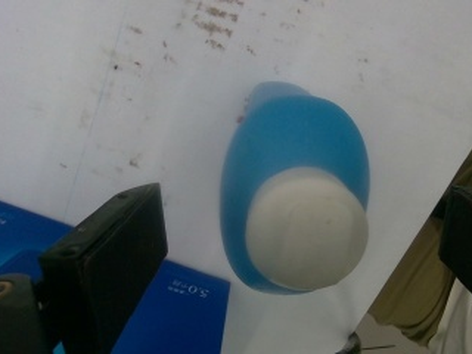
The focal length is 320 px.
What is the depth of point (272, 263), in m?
0.082
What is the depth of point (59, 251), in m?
0.061
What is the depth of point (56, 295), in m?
0.061
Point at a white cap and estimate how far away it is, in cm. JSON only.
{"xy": [307, 227], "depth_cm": 7.5}
